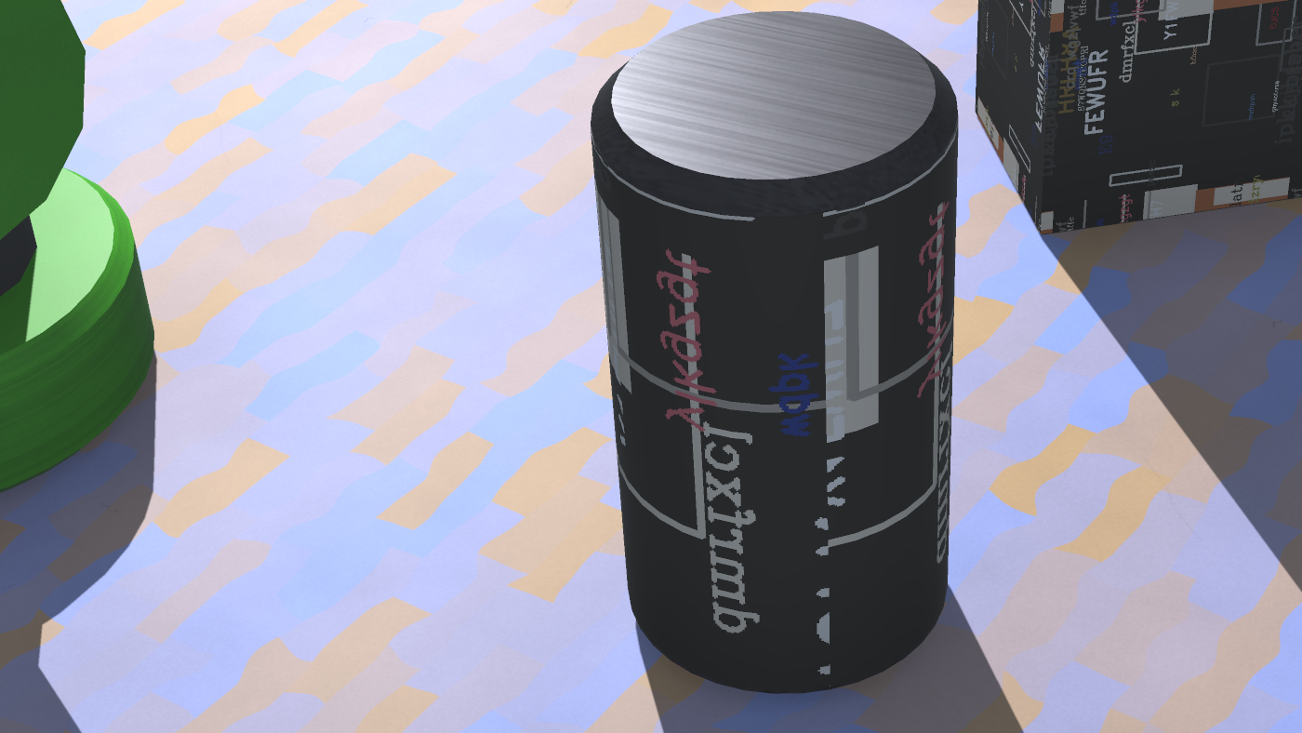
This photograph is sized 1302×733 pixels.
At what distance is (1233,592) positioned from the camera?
514mm

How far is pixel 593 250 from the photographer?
2.051ft

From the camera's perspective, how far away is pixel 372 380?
0.59 meters

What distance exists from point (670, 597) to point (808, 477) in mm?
47

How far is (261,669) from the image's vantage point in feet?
1.68

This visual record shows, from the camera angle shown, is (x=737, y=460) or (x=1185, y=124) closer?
(x=737, y=460)

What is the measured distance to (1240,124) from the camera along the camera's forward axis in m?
0.61

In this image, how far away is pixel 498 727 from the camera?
0.49 metres

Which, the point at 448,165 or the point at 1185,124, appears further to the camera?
the point at 448,165

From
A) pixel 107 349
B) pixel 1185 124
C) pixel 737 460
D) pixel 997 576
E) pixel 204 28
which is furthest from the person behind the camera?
pixel 204 28

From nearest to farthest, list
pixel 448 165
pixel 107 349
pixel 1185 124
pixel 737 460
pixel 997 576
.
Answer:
pixel 737 460
pixel 997 576
pixel 107 349
pixel 1185 124
pixel 448 165

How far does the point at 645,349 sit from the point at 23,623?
160 mm

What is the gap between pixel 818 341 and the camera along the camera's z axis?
0.44 metres

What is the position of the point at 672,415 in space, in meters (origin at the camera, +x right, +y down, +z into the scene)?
(0.004, 0.009, 0.459)

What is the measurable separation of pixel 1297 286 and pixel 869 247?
20.3 centimetres

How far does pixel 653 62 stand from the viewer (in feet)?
1.50

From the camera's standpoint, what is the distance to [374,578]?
532 millimetres

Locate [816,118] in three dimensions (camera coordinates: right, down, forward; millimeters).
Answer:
(29, -44, 438)

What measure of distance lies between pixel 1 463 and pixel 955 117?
0.24 metres

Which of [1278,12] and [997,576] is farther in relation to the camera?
[1278,12]

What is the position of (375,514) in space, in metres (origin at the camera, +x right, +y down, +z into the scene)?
(-0.061, 0.033, 0.548)

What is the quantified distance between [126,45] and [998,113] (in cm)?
25.5

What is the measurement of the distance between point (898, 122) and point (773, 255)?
0.03m
